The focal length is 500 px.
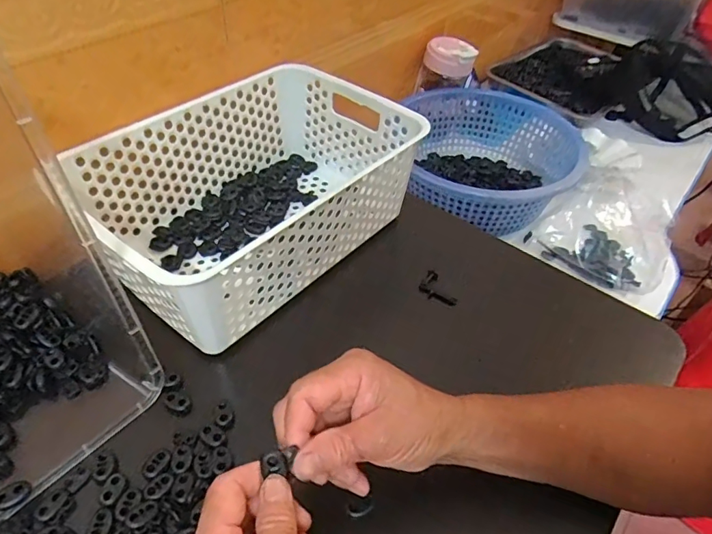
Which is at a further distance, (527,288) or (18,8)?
(527,288)

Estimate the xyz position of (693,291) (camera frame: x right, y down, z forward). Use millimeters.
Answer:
(788, 58, 1159)

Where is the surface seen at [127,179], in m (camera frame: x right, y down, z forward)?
(-0.219, -0.084, 0.476)

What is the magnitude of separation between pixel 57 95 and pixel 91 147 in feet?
0.162

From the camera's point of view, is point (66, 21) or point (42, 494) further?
point (66, 21)

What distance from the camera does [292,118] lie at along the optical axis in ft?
2.003

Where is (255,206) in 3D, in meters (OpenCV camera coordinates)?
(-0.111, -0.067, 0.548)

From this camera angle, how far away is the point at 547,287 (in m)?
0.501

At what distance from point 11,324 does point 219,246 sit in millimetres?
188

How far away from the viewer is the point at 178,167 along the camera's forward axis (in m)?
0.513

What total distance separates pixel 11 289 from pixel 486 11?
46.47 inches

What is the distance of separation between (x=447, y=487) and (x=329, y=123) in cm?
40.8

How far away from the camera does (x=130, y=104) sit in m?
0.457

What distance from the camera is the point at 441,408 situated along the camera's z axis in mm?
301

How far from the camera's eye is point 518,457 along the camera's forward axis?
1.024 feet

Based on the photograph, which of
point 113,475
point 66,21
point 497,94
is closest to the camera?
point 113,475

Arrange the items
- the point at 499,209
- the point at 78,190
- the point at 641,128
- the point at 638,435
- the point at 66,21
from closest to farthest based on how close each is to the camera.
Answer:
1. the point at 638,435
2. the point at 66,21
3. the point at 78,190
4. the point at 499,209
5. the point at 641,128

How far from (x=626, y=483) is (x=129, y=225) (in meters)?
0.476

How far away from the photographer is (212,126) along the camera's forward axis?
0.528m

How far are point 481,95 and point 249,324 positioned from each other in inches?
21.74

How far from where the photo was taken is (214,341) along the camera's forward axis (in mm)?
400

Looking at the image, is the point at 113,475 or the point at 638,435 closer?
the point at 638,435

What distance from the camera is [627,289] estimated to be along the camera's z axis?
2.025 feet
